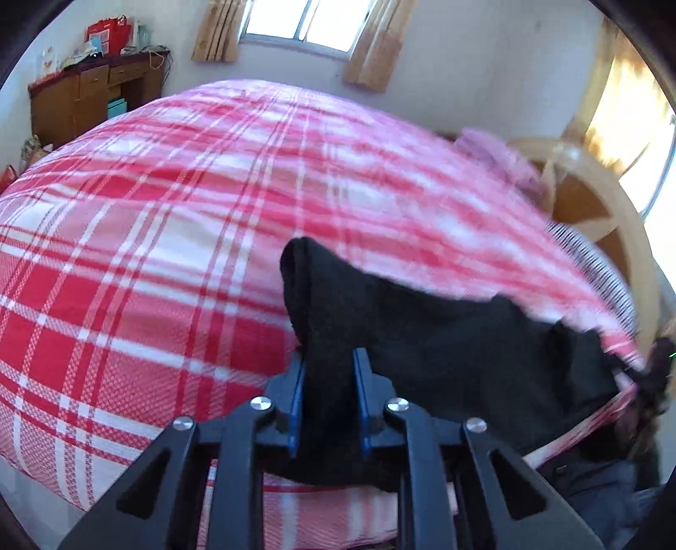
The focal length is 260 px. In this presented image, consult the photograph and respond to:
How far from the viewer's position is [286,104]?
2.018ft

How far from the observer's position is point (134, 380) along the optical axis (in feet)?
0.317

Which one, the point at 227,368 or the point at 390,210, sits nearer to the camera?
the point at 227,368

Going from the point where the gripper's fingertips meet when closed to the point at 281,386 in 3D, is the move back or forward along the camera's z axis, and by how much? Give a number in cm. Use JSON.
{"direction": "back", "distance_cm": 4.5}

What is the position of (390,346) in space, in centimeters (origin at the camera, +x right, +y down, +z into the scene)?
(3.6, 3.4, 14.8)

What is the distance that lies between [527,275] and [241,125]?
1.874 feet

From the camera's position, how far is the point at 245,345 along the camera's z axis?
140mm

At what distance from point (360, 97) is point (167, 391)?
94.37 inches

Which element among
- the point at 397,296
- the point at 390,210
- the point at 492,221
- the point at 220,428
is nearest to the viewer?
the point at 220,428

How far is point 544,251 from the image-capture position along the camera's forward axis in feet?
1.733

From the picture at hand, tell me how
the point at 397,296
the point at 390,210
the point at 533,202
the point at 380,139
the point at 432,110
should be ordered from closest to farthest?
the point at 397,296 → the point at 390,210 → the point at 380,139 → the point at 533,202 → the point at 432,110

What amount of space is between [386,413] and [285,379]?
3.8cm

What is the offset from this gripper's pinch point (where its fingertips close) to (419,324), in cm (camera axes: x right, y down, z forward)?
(6.0, -1.1, 3.5)

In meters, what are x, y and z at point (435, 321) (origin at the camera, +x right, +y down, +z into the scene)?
(0.074, 0.023, 0.172)

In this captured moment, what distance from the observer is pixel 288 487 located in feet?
0.338

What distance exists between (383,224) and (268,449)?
26.0 centimetres

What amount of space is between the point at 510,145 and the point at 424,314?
2080 millimetres

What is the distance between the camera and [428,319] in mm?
171

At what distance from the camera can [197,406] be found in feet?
0.351

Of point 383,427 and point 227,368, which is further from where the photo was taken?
point 227,368

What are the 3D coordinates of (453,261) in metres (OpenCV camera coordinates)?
(0.147, -0.032, 0.284)

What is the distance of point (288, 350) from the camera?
150 mm

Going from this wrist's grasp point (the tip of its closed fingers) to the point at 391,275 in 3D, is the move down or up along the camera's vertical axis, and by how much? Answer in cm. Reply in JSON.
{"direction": "up", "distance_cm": 4.6}

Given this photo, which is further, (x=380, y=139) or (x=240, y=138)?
(x=380, y=139)

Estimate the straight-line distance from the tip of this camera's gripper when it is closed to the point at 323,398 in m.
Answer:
0.037

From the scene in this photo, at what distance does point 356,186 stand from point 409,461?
12.95 inches

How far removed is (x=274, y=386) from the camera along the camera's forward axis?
0.281 feet
